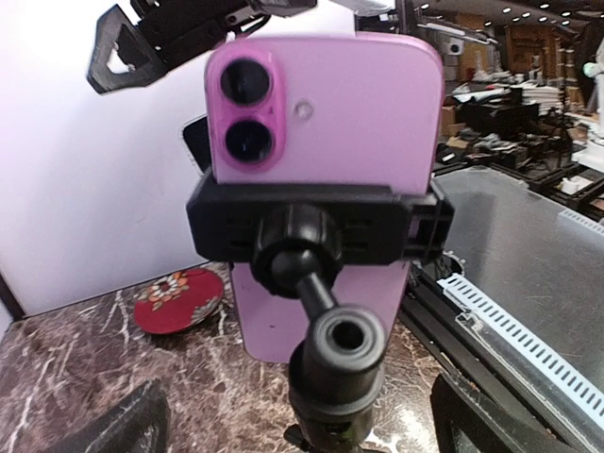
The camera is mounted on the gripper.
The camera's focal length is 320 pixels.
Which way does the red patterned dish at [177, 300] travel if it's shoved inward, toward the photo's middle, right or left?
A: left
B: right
B
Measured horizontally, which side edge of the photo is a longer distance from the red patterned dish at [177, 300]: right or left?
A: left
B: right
B
